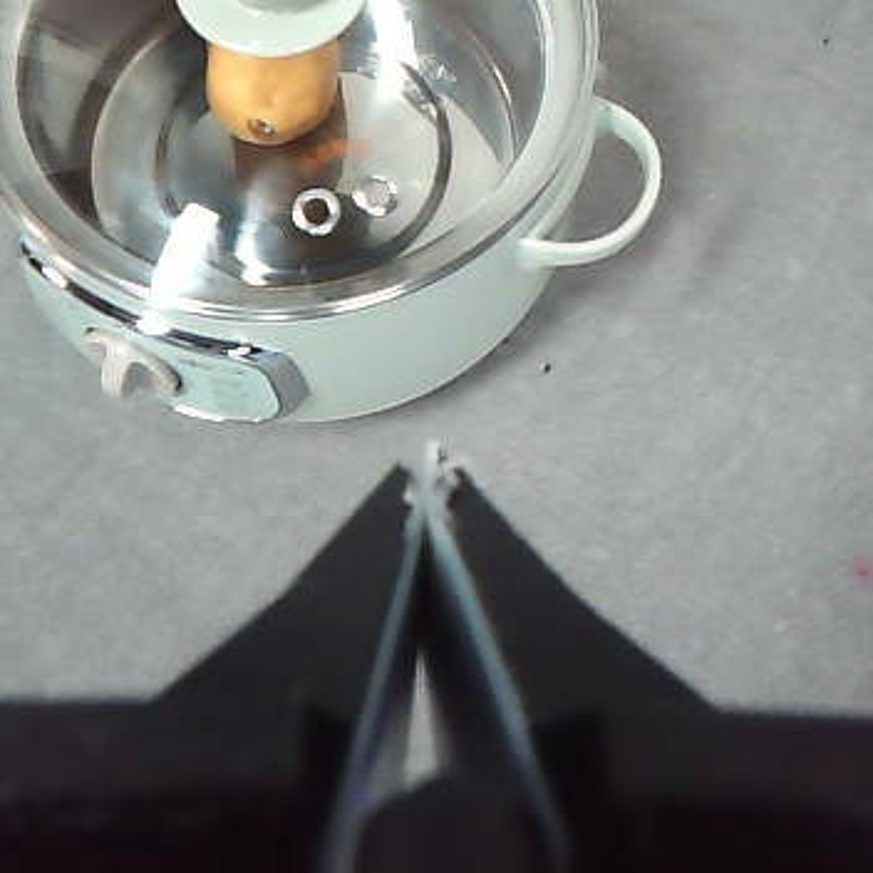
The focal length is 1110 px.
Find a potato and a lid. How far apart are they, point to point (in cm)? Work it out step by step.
Potato: pixel (274, 93), depth ≈ 44.1 cm
Lid: pixel (283, 33), depth ≈ 38.8 cm
Offset in the image plane ≈ 1.6 cm
Depth offset = 44.1 − 38.8 = 5.3 cm
Total distance = √(offset in the image plane² + depth offset²) = √(1.6² + 5.3²) = 5.5 cm
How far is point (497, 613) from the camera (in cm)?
9.3
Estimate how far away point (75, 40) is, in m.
0.474
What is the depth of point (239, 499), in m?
0.488
